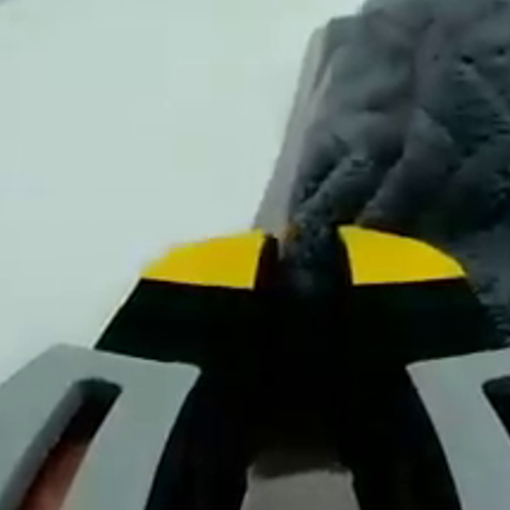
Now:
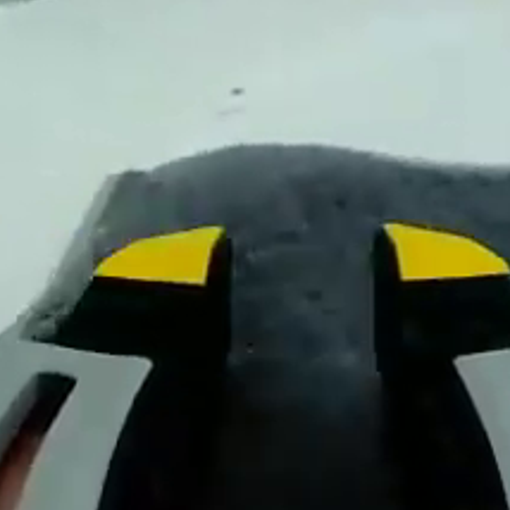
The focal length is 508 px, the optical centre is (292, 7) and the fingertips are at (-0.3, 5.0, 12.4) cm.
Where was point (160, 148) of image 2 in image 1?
[350, 0]
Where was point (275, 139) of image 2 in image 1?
out of view
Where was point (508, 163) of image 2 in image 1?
out of view
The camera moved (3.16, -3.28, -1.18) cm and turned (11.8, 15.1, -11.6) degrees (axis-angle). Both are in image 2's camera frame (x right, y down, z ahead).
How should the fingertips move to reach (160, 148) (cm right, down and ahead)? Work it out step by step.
In image 1: (350, 0)
Lens distortion: too large to triangulate
Depth by eye ≈ 30.1 cm
Right of the camera ≈ -8.3 cm
Down from the camera ≈ 8.8 cm
From the fingertips = (right, down, depth) − fingertips = (-8.3, 8.8, 30.1) − (-0.3, 5.0, 12.4) = (-8.0, 3.8, 17.7) cm
Between the fingers? no
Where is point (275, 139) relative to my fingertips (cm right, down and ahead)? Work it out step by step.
In image 1: out of view, so can't triangulate
Depth by eye ≈ 30.8 cm
Right of the camera ≈ -1.1 cm
Down from the camera ≈ 8.2 cm
From the fingertips = (right, down, depth) − fingertips = (-1.1, 8.2, 30.8) − (-0.3, 5.0, 12.4) = (-0.8, 3.2, 18.4) cm
Between the fingers? no
